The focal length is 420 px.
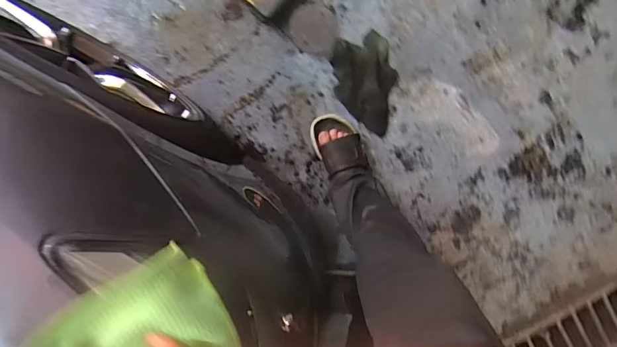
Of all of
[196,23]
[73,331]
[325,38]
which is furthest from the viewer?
[196,23]

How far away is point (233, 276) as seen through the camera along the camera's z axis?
581mm

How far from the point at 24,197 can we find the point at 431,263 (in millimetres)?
560

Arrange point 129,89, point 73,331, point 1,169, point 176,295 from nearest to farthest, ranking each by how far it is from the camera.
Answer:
point 73,331
point 176,295
point 1,169
point 129,89

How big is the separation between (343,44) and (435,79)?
0.250 m

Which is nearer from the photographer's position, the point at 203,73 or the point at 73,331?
the point at 73,331

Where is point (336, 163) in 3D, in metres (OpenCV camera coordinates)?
(0.070, -0.024, 1.046)

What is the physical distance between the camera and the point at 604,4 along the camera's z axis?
40.77 inches

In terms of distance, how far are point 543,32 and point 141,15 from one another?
0.998 metres

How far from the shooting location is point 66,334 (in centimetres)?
37.6

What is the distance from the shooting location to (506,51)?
1.052m

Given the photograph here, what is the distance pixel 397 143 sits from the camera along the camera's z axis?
109.5cm

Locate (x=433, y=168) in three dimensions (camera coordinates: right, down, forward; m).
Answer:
(0.328, -0.013, 1.106)

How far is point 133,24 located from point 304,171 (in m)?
0.563

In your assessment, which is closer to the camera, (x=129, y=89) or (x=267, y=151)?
(x=129, y=89)

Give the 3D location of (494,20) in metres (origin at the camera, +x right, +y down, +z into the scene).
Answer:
(0.461, -0.379, 1.046)

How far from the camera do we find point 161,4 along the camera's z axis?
1.040 m

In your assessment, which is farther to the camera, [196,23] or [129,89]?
[196,23]

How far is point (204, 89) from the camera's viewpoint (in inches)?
42.09

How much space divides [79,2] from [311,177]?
2.362 ft

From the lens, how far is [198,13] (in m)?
1.044

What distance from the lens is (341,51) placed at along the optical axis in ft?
3.456

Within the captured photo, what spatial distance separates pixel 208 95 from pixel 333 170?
0.371 metres
